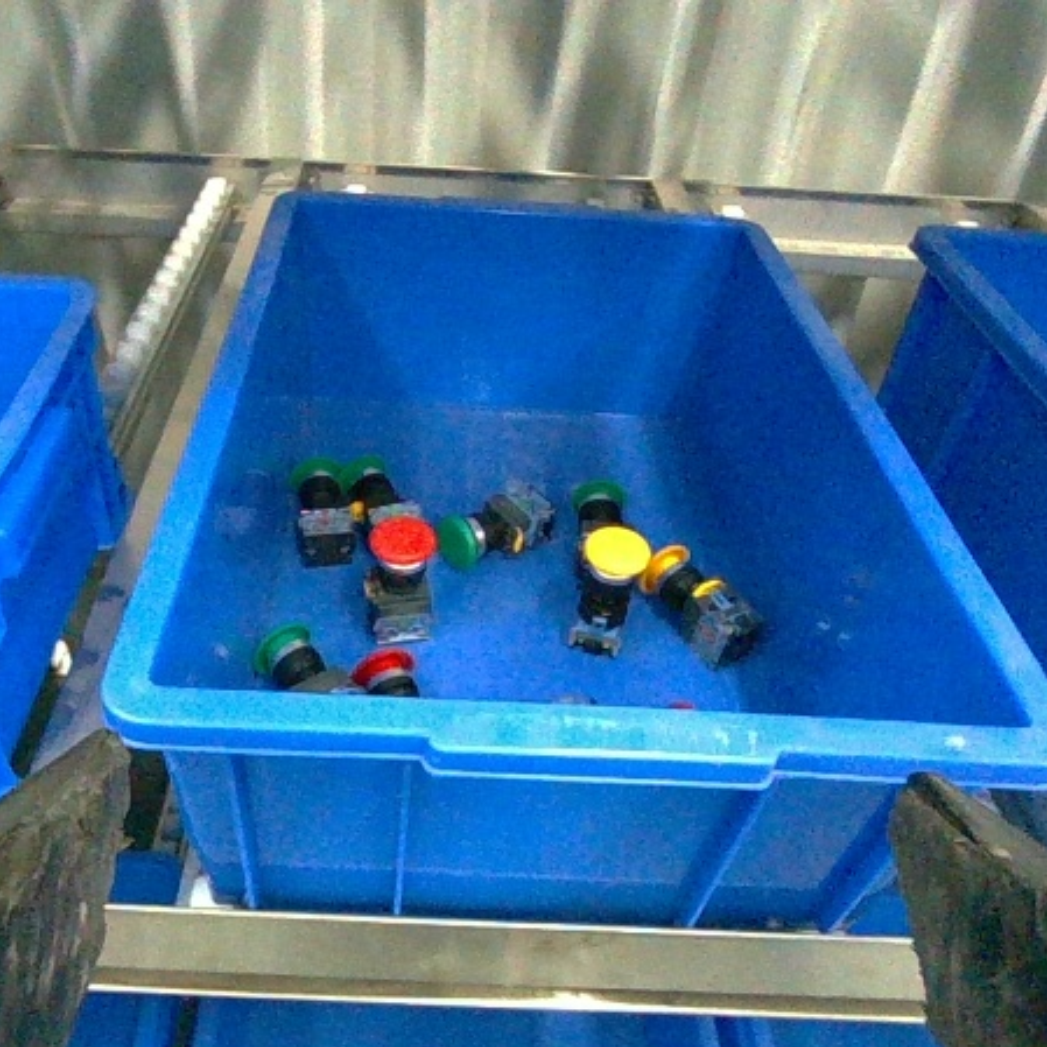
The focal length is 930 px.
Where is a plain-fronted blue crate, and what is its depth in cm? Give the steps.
Location: (362, 810)
Edges: (153, 545), (983, 580)
Apparent size = √((983 − 153)² + (580 − 545)²) = 831 px
Physical size ≈ 35.6 cm
Distance = focal length × physical size / apparent size = 930 × 35.6 / 831 = 39.8 cm
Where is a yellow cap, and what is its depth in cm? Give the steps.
Location: (616, 549)
Edges: (595, 531), (638, 574)
Apparent size = √((638 − 595)² + (574 − 531)²) = 61 px
Physical size ≈ 3.8 cm
Distance = focal length × physical size / apparent size = 930 × 3.8 / 61 = 57.9 cm
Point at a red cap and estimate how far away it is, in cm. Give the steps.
Location: (404, 542)
Edges: (369, 542), (437, 542)
Apparent size = 437 − 369 = 68 px
Physical size ≈ 4.0 cm
Distance = focal length × physical size / apparent size = 930 × 4.0 / 68 = 54.7 cm
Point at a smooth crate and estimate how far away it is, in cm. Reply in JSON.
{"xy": [1024, 390], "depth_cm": 55.1}
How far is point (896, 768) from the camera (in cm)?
33.3
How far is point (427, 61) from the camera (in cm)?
109.4
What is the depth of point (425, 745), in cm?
32.8
